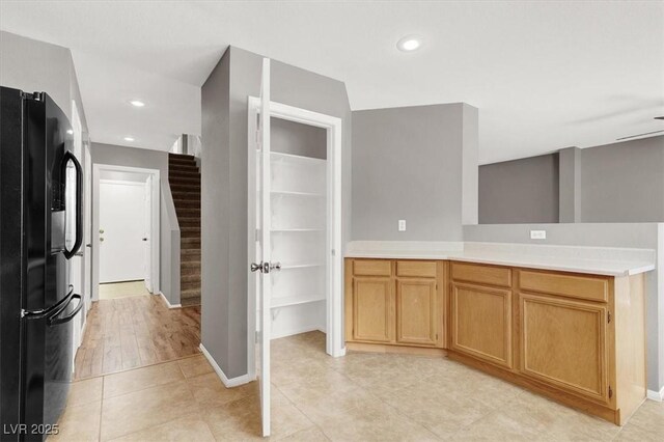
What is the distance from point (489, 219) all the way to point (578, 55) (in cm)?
509

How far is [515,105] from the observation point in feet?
11.8

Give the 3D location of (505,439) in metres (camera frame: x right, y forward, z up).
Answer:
(0.97, 1.81, -1.22)

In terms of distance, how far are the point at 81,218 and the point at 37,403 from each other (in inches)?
37.8

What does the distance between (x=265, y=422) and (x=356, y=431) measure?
1.72 feet

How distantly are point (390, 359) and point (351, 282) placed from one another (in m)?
0.75

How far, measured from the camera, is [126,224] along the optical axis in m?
6.81

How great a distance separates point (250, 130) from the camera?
8.10 feet

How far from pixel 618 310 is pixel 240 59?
307 cm

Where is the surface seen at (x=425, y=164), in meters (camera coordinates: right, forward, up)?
(0.98, 3.39, 0.59)

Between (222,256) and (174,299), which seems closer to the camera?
(222,256)

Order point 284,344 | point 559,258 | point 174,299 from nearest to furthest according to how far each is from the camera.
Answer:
point 559,258
point 284,344
point 174,299

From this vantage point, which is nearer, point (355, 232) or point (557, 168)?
point (355, 232)

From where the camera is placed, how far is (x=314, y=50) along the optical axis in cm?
250

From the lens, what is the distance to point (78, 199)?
6.43 feet

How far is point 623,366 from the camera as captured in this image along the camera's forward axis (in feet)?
6.60

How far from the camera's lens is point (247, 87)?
2512mm

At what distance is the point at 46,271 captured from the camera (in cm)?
164

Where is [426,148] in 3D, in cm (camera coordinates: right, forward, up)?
(99, 340, 75)

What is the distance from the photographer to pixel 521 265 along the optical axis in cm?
239

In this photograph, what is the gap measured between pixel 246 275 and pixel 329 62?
1.85 meters

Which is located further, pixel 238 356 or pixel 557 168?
pixel 557 168

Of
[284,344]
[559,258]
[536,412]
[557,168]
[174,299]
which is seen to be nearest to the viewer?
[536,412]
